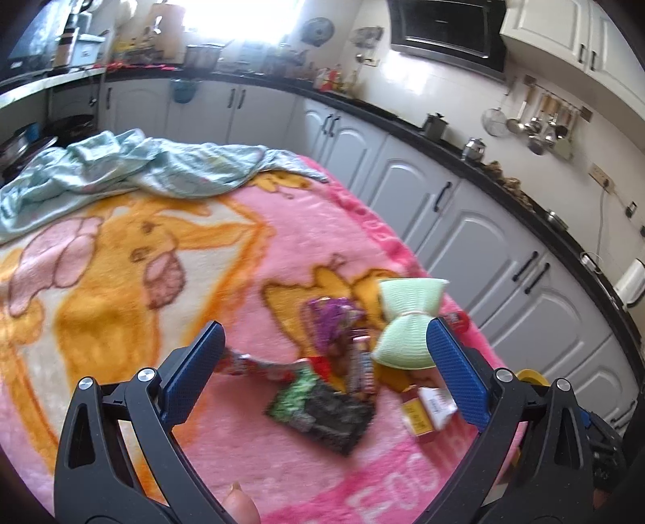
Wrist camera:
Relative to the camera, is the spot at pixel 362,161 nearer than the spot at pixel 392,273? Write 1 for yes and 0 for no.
0
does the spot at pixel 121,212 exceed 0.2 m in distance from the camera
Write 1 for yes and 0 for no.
1
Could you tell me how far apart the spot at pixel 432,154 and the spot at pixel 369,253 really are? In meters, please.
About 0.663 m.
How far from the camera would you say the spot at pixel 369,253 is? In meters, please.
About 0.395 m.
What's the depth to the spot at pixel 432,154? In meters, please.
About 0.820 m.
